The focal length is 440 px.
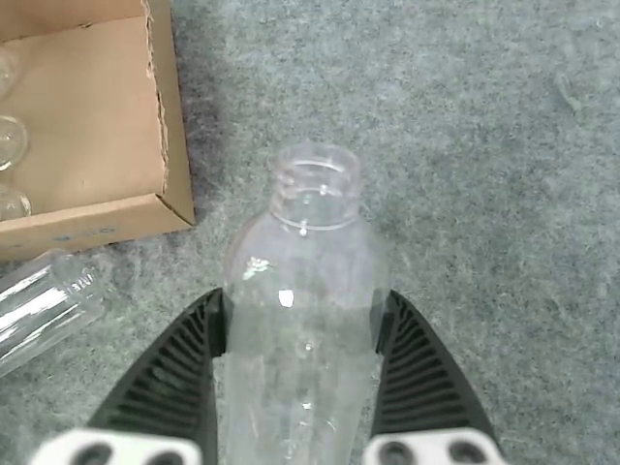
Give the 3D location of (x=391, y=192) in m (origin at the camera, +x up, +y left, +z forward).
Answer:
(0.023, -0.040, 0.239)

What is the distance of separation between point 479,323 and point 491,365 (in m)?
0.021

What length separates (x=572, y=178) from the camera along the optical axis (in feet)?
0.762

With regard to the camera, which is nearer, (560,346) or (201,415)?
(201,415)

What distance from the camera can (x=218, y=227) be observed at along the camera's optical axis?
9.59 inches

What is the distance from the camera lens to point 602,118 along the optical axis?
23.8 cm

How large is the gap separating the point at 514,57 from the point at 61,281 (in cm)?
28.3

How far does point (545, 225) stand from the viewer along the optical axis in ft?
0.750

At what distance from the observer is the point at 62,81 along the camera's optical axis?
0.268 meters

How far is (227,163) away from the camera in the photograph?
250mm

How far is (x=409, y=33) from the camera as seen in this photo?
25.6 cm

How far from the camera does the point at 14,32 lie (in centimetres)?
27.0

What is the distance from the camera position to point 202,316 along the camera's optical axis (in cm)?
11.9

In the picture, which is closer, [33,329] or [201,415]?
[201,415]

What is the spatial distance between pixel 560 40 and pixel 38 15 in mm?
307

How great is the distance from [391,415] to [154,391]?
0.161ft

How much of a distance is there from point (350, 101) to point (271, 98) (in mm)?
46

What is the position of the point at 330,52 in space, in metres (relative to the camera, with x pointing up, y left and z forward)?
(0.106, -0.007, 0.258)

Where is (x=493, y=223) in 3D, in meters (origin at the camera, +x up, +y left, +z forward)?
(0.005, -0.092, 0.231)

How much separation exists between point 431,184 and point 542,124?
0.069 metres
